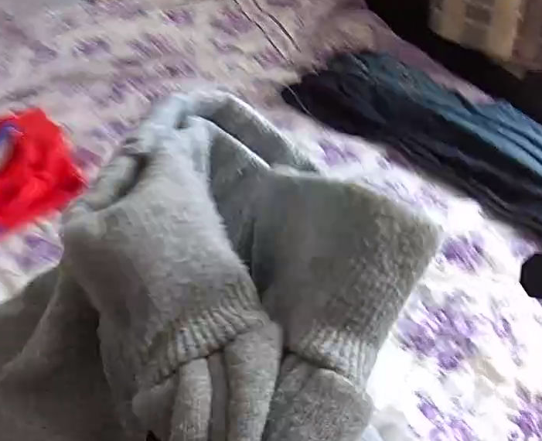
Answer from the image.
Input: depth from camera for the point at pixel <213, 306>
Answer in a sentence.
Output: The distance from the camera to the point at pixel <213, 306> is 4.1 inches.
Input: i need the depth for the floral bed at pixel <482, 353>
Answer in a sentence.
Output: The distance between the lens and the floral bed at pixel <482, 353> is 11.8 inches.
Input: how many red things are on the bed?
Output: there's just one red thing.
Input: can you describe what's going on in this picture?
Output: a grey knit garment with ribbed bands is in front, over a bed with a flowery sheet, with other clothes lying around it.
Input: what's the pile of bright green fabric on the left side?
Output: it's red, not green
